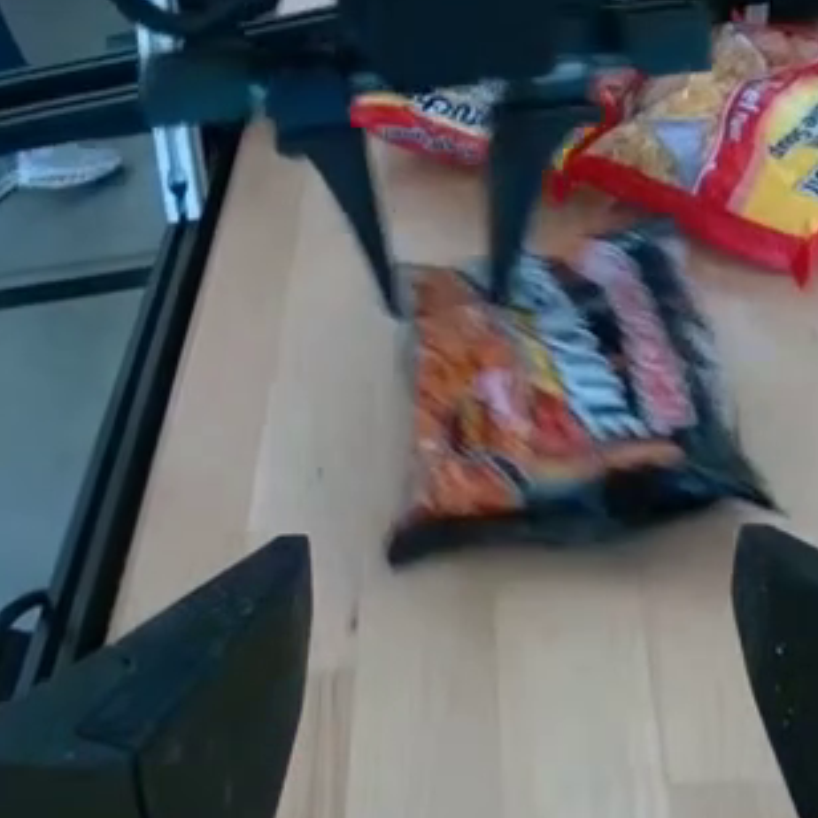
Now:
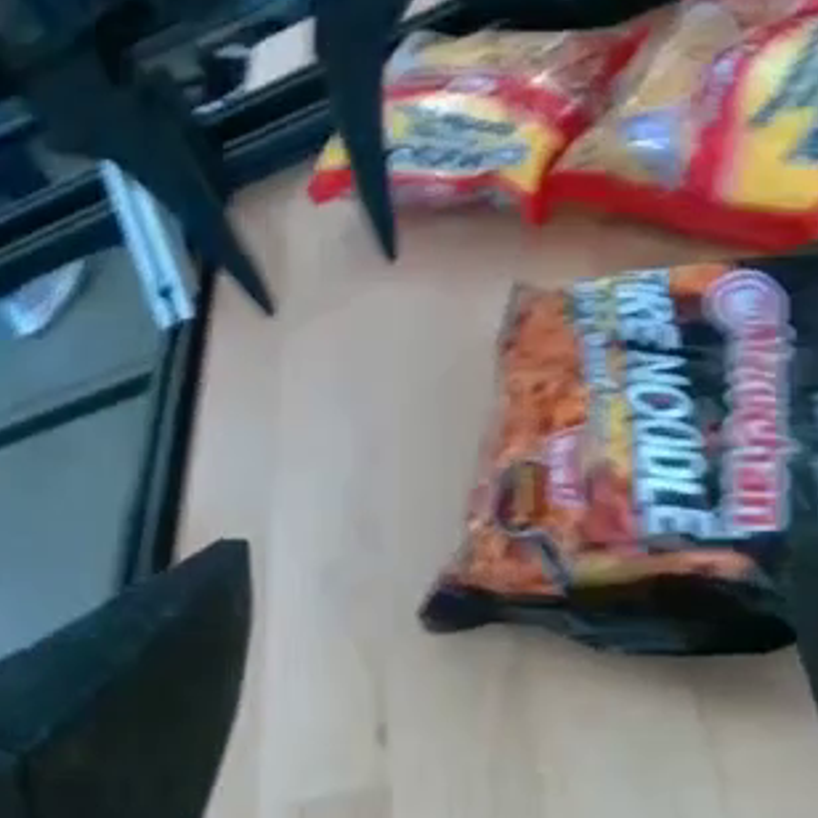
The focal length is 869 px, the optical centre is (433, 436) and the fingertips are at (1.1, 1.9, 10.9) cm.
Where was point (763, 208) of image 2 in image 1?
[767, 227]
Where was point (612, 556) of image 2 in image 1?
[565, 464]
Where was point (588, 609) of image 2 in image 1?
[544, 514]
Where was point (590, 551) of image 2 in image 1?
[545, 463]
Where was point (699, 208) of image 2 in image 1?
[710, 214]
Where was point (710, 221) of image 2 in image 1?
[716, 228]
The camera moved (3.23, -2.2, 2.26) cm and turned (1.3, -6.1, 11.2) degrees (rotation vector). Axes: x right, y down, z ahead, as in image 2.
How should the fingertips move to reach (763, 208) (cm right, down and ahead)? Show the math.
In image 1: (767, 227)
Lens distortion: small
Corrected for the turn = (767, 227) rotated by (-1.3, 6.1, -11.2) degrees = (827, 166)
Disparity in x = 827 - 763 = 64 px
Pixels from centre = 827 - 433 = 394 px
Depth = (focal length * move right - pixels from centre * move ahead) / disparity = (869 * 3.23 - 394 * 2.26) / 64 = (2806.87 - 890.44) / 64 = 1916.43 / 64 = 29.9 cm
Right of the camera = (x - centre x) * depth / focal length = (763 - 433) * 29.9 / 869 = 11.4 cm
Down from the camera = (y - centre y) * depth / focal length = (208 - 436) * 29.9 / 869 = -7.8 cm
Offset = (right, down, depth) - fingertips = (11.4, -7.8, 29.9) - (1.1, 1.9, 10.9) = (10.3, -9.7, 19.0) cm
Between the fingers? no
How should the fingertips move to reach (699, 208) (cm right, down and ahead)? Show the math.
In image 1: (710, 214)
Lens distortion: small
Corrected for the turn = (710, 214) rotated by (-1.3, 6.1, -11.2) degrees = (764, 167)
Disparity in x = 764 - 699 = 65 px
Pixels from centre = 764 - 433 = 331 px
Depth = (focal length * move right - pixels from centre * move ahead) / disparity = (869 * 3.23 - 331 * 2.26) / 65 = (2806.87 - 748.06) / 65 = 2058.81 / 65 = 31.7 cm
Right of the camera = (x - centre x) * depth / focal length = (699 - 433) * 31.7 / 869 = 9.7 cm
Down from the camera = (y - centre y) * depth / focal length = (208 - 436) * 31.7 / 869 = -8.3 cm
Offset = (right, down, depth) - fingertips = (9.7, -8.3, 31.7) - (1.1, 1.9, 10.9) = (8.6, -10.2, 20.8) cm
Between the fingers? no
